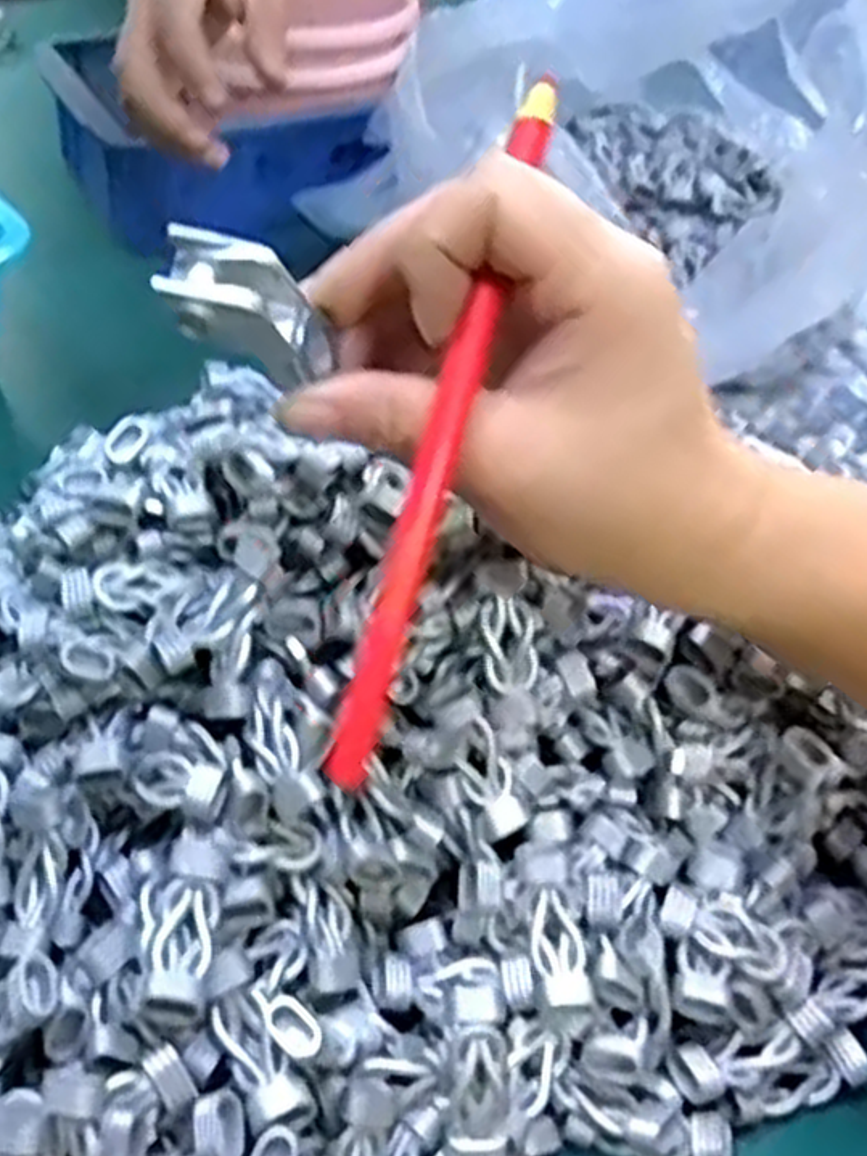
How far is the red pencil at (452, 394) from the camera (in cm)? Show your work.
Edge pixels: (551, 79), (340, 789)
True size across the line of sight ≈ 16.9 cm
Size in pixels = √((551 − 340)² + (789 − 79)²) = 741 px
Focal length ≈ 1180 px
Depth = focal length × true size ÷ size in pixels = 1180 × 16.9 ÷ 741 = 26.9 cm
